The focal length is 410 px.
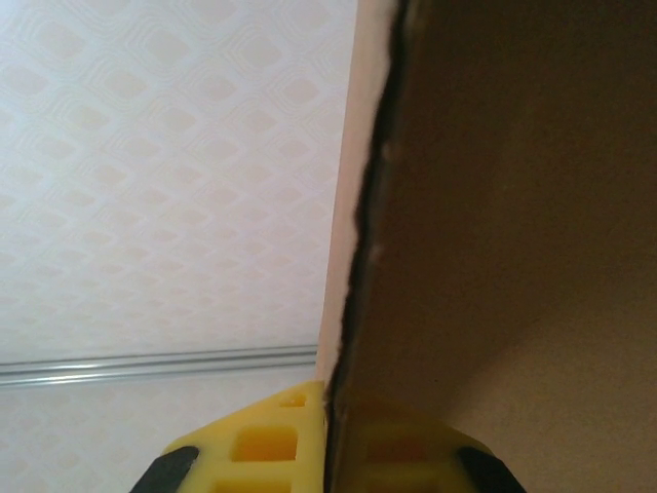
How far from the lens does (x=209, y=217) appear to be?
45.7cm

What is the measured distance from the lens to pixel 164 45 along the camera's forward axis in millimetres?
301

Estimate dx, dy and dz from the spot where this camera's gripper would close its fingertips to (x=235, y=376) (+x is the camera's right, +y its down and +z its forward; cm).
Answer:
(-17.6, 20.4, 67.2)

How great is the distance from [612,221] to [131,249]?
477mm

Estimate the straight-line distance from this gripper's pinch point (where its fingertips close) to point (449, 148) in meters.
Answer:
0.08

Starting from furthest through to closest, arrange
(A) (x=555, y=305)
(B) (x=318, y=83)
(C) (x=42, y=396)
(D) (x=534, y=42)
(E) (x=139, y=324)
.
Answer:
(C) (x=42, y=396), (E) (x=139, y=324), (B) (x=318, y=83), (A) (x=555, y=305), (D) (x=534, y=42)

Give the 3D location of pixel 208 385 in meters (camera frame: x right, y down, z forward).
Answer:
(-0.221, 0.251, 0.745)

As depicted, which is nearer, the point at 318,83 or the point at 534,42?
the point at 534,42

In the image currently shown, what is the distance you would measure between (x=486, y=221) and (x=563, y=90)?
0.04 m

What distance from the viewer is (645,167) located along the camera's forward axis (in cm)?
12.6

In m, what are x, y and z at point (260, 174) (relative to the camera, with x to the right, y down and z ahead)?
(-0.071, -0.079, 0.419)

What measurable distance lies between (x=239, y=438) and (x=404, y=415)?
30 mm

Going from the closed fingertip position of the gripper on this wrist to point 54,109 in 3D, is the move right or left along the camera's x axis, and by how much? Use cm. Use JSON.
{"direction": "left", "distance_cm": 22.3}

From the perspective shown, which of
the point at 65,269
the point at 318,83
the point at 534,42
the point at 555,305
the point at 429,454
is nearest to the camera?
the point at 429,454

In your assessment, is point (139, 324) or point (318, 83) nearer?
point (318, 83)

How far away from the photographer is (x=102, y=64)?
304mm

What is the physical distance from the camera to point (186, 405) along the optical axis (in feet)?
2.36

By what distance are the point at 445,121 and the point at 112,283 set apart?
1.728ft

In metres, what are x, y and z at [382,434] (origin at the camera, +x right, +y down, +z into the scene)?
(0.009, 0.032, 0.070)

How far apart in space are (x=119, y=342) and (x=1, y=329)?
0.523 feet

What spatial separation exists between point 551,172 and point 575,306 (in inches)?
2.26

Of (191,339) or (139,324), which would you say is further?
(191,339)

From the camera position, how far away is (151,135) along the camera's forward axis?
0.36 meters

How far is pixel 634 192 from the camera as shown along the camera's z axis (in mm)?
130

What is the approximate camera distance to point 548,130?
120 millimetres

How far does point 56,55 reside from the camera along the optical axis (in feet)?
0.96

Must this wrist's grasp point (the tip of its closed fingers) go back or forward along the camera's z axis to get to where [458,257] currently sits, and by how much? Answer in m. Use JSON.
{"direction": "forward", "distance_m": 0.047}
